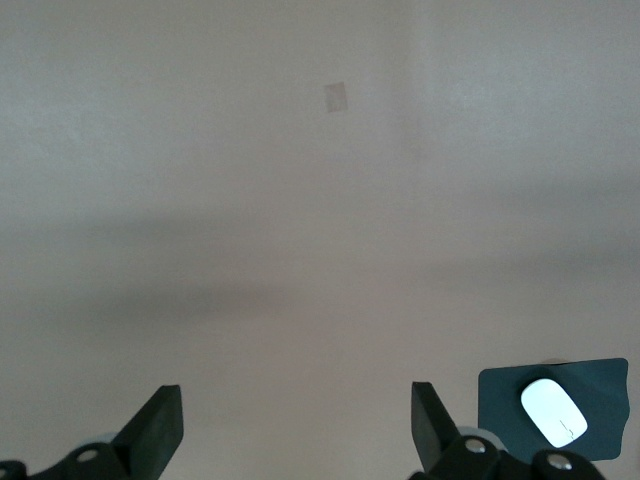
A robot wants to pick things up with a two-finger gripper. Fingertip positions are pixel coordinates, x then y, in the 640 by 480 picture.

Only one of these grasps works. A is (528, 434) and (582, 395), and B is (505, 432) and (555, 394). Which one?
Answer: A

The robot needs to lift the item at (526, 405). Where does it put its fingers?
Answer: [[525, 424], [573, 391]]

